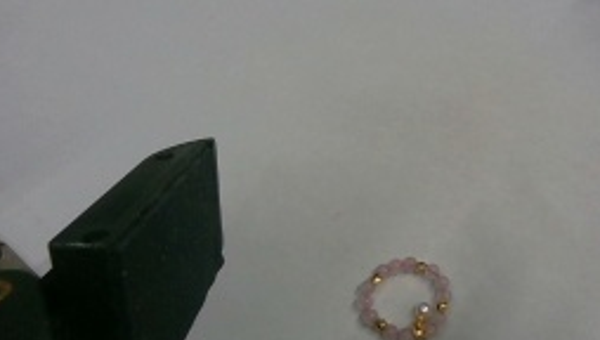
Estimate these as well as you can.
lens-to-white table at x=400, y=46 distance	21.9cm
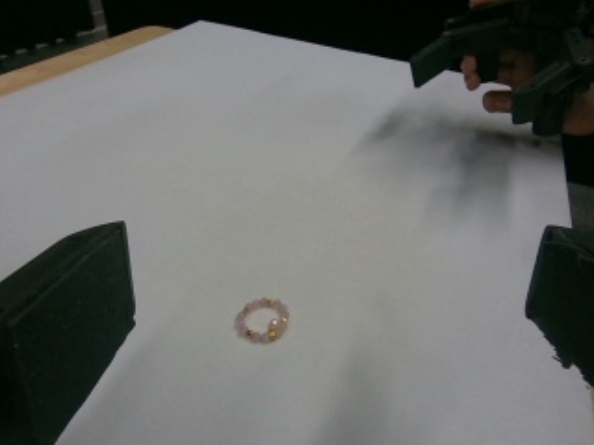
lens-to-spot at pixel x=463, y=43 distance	31.7cm
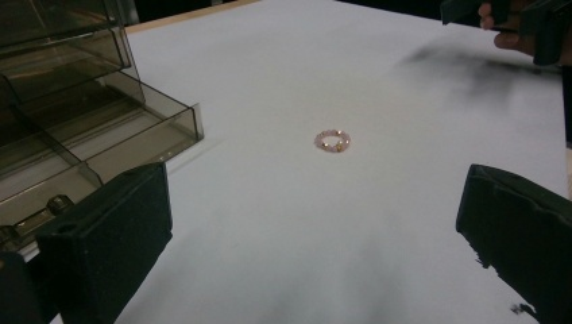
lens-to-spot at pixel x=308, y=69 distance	34.2cm
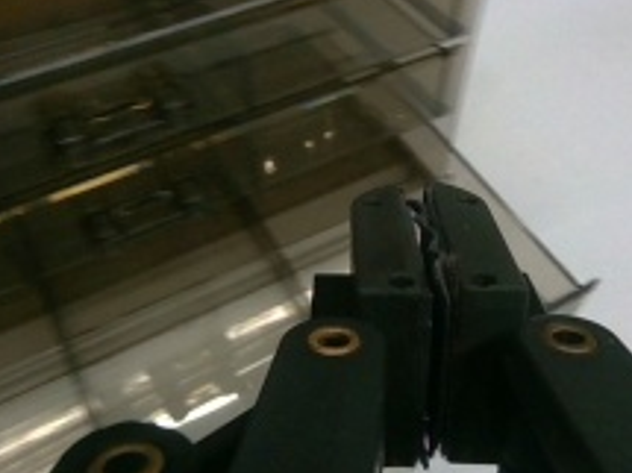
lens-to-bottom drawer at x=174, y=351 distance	21.5cm
